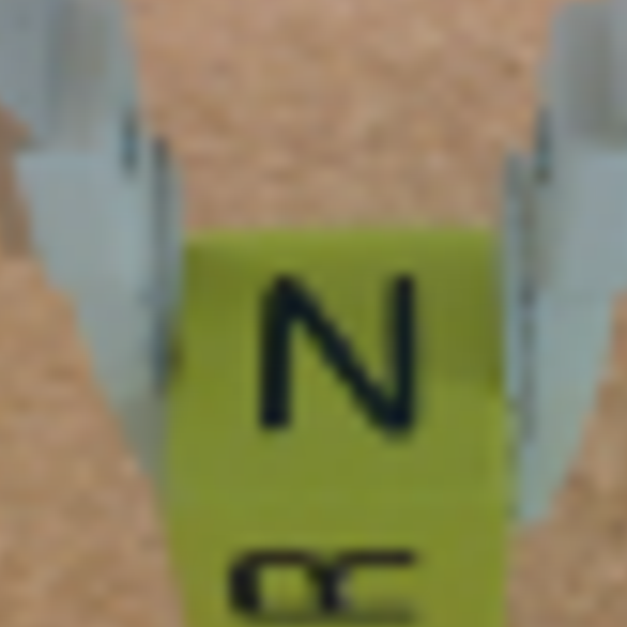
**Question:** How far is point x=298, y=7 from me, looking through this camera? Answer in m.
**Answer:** 0.415 meters from the camera.

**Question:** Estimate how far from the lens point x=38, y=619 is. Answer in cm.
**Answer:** Close to 31.8 centimeters.

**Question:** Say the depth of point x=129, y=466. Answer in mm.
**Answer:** Approximately 339 millimeters.

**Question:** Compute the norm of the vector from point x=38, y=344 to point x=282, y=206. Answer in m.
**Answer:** Roughly 0.065 meters in a straight line.

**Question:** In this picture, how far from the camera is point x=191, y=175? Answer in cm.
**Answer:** 38.5 centimeters.

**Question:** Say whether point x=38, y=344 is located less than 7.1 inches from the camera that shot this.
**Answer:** No

